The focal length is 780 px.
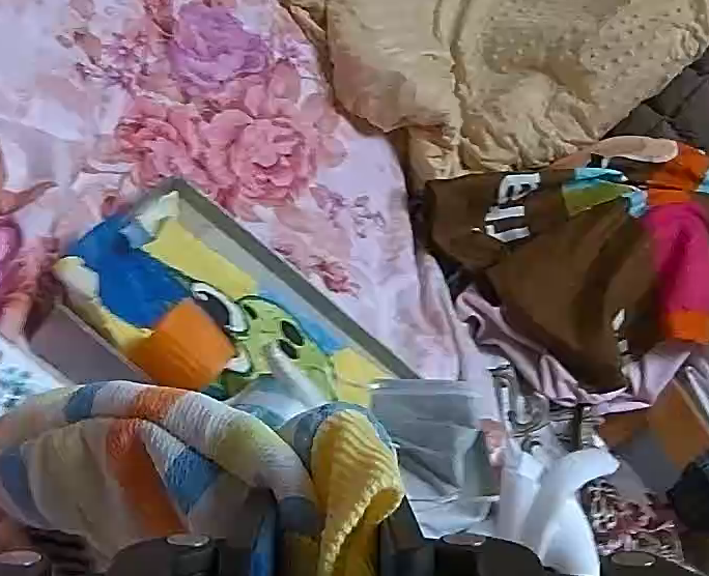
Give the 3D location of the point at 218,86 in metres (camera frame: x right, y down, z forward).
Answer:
(-0.137, -0.205, 0.762)

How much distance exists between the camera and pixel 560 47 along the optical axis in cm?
99.6

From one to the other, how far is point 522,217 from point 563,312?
151mm

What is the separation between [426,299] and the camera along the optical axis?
83.8 cm

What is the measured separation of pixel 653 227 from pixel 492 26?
1.337 ft

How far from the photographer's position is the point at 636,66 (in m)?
0.964

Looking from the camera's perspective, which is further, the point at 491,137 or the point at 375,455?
the point at 491,137

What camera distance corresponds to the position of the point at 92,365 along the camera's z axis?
39.0cm

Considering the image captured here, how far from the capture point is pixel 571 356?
2.652ft

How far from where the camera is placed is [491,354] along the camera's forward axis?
0.849 m

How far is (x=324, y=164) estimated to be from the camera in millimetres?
852

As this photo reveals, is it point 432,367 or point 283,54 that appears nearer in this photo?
point 432,367

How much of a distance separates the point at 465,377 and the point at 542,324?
0.118 m

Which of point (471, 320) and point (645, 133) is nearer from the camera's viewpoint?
point (471, 320)

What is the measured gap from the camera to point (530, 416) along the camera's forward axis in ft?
2.546

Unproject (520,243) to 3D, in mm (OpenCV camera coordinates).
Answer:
(193, -52, 885)

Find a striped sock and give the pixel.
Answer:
(152, 449)

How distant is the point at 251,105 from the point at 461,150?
28.5 centimetres
